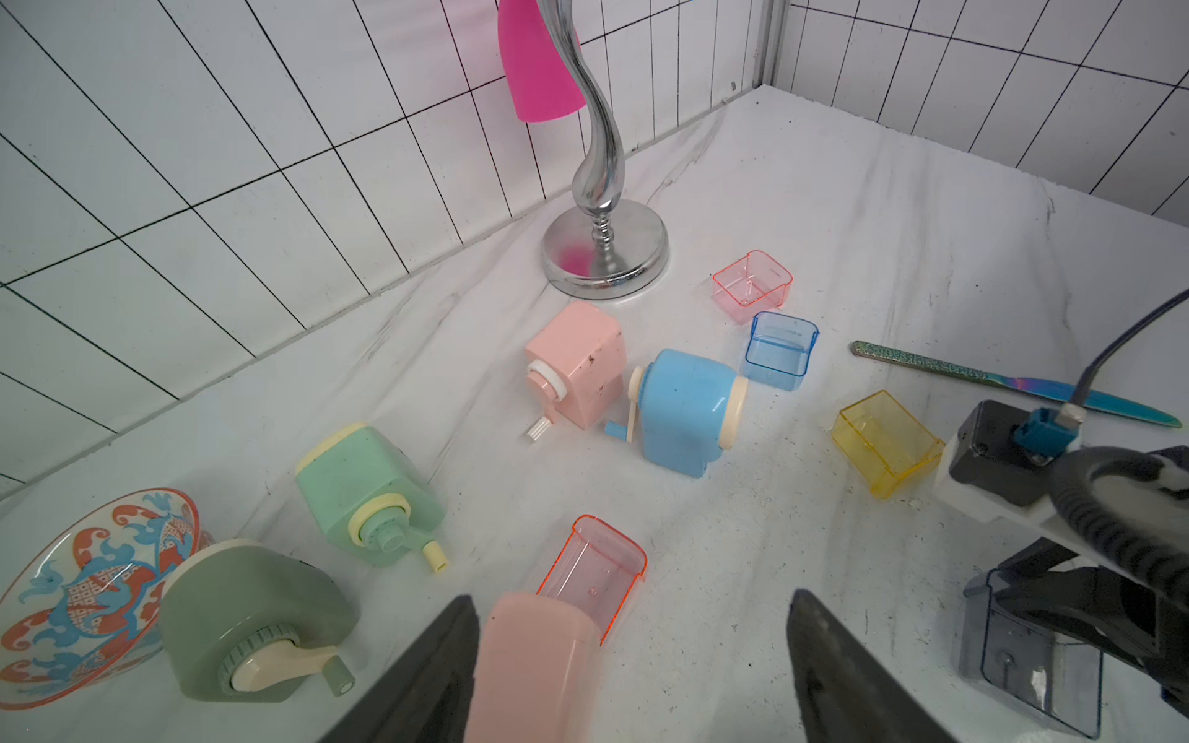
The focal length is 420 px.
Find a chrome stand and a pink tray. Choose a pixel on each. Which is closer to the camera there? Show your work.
Chrome stand: pixel (604, 249), depth ≈ 45.5 cm
Pink tray: pixel (601, 563), depth ≈ 29.2 cm
Comparison: 29.2 < 45.5
Answer: pink tray
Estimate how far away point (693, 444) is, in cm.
28.3
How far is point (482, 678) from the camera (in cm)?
19.4
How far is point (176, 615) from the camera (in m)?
0.218
